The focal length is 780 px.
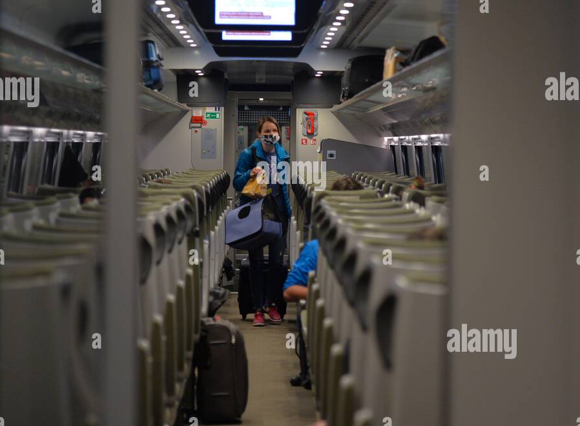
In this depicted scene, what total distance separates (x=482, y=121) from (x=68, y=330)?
119 cm

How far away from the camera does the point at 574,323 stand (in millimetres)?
2155

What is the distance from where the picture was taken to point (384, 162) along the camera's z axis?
44.0 ft

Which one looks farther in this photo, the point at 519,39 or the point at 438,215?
the point at 438,215

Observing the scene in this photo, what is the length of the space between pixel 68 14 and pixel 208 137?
1092 cm

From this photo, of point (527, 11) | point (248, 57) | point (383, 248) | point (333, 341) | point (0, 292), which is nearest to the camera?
point (0, 292)

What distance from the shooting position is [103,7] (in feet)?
5.37

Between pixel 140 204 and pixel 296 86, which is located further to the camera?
pixel 296 86

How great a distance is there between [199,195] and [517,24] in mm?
4256

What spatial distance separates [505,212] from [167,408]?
7.39ft

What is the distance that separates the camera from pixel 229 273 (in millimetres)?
8979

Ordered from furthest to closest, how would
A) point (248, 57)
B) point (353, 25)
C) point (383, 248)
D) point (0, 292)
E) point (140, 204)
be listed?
point (248, 57) > point (353, 25) > point (140, 204) > point (383, 248) > point (0, 292)

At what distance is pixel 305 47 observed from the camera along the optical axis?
11.5 metres

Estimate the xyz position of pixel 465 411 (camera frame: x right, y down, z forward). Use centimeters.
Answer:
(48, 54, 213)

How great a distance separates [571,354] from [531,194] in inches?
18.2

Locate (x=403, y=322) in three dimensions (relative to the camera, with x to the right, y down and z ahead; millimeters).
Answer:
(293, 282, 2000)

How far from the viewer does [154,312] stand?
342cm

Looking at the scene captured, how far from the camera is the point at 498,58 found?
2.10m

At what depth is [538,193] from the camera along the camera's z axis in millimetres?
2123

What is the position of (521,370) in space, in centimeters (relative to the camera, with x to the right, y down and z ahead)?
(64, 44, 214)

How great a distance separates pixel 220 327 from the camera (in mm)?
4884

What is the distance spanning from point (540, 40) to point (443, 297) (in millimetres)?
766

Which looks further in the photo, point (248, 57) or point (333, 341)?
point (248, 57)
